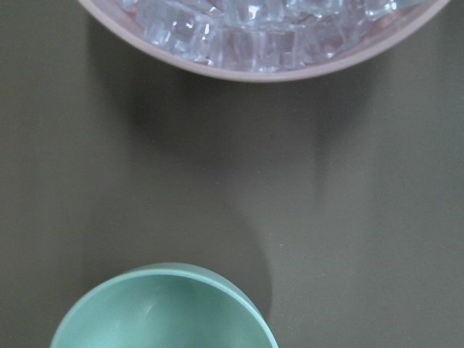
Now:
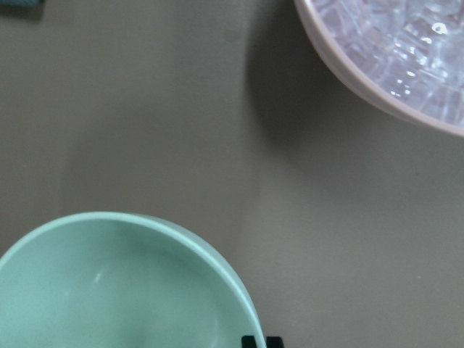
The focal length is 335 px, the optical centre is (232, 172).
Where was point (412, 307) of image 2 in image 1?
[288, 275]
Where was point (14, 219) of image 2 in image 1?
out of view
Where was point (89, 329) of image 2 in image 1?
out of view
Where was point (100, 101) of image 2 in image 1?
out of view
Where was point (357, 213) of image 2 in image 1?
[226, 182]
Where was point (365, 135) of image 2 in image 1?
[229, 103]
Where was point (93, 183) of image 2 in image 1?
out of view
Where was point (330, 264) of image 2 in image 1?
[202, 235]
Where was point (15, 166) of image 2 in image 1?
out of view
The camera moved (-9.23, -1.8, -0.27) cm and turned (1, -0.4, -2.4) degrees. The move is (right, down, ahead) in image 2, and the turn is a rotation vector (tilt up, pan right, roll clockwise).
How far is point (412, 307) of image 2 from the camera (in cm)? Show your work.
In image 1: (288, 275)
Lens distortion: small
Corrected for the turn = (288, 275) rotated by (-1, 0.4, 2.4) degrees = (286, 284)
Parallax in x = 286 − 412 = -126 px
Pixels from centre = 286 − 232 = 54 px
Depth = (focal length × move right − pixels from centre × move ahead) / parallax = (335 × (-9.23) − 54 × (-0.27)) / (-126) = (-3092.05 − (-14.58)) / (-126) = -3077.47 / (-126) = 24.4 cm
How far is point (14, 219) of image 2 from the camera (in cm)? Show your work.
In image 1: out of view, so can't triangulate
Depth by eye ≈ 24.4 cm
